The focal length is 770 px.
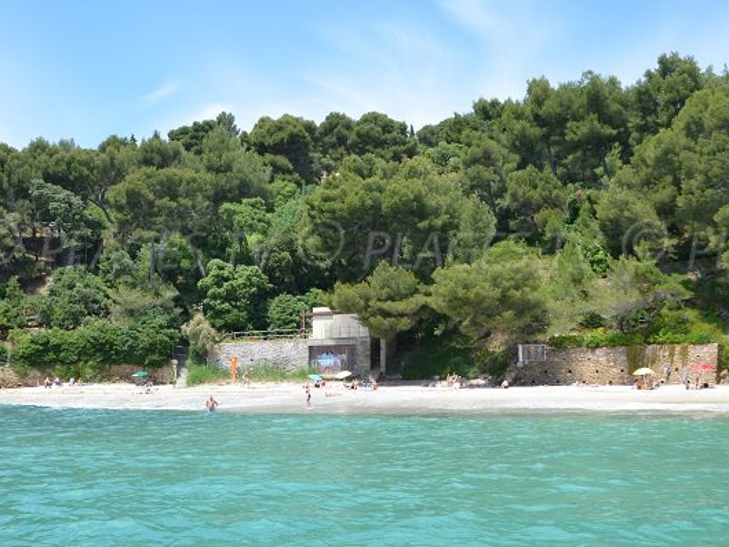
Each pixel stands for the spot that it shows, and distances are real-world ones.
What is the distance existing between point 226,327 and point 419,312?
1349cm

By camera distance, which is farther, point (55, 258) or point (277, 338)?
point (55, 258)

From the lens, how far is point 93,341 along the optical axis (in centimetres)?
4883

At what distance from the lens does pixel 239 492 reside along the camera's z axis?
59.5 ft

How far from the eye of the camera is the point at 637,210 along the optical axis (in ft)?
138

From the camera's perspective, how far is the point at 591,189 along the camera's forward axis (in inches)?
2139

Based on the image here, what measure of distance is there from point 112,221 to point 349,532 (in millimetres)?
51452

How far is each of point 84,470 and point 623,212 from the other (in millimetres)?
32131

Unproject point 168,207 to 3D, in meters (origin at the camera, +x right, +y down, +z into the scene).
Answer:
(-13.76, -4.65, 53.91)

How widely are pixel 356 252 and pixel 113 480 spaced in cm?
2822

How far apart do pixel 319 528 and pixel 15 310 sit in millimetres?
44373

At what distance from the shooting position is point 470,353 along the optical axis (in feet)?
141

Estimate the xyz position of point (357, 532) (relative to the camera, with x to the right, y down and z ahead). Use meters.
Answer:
(-0.13, 4.90, 14.50)

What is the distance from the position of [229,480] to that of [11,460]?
841 centimetres

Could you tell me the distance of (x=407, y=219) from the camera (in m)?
44.1

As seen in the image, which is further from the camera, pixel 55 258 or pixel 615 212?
pixel 55 258

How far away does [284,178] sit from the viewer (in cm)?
7434

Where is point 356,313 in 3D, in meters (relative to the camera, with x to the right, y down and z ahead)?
(-0.45, 2.17, 41.72)

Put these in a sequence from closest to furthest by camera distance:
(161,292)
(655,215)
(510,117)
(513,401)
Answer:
(513,401) < (655,215) < (161,292) < (510,117)

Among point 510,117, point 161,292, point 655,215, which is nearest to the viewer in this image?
point 655,215

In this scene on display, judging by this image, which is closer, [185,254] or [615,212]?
[615,212]

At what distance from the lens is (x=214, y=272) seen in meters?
48.8

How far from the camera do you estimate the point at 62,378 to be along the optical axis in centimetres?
4910
